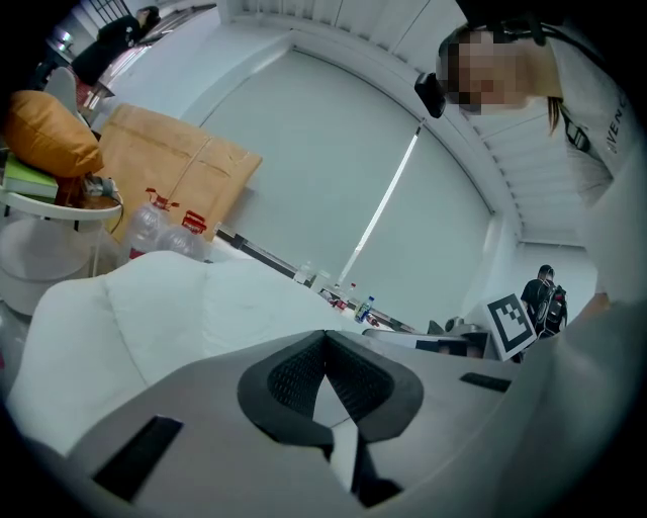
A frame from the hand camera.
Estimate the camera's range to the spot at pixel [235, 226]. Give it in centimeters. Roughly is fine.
108 cm, roughly.
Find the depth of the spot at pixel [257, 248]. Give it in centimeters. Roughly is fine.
The depth is 117 cm.
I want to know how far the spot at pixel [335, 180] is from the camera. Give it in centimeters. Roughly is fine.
Around 120 cm.
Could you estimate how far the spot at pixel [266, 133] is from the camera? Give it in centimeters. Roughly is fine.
It's about 105 cm away.
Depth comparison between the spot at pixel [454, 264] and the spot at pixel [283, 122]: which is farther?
That's the spot at pixel [454, 264].
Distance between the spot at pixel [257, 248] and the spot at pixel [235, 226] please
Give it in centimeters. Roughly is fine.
I get 25 cm.
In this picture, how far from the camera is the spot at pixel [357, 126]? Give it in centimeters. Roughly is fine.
Maybe 119 cm.
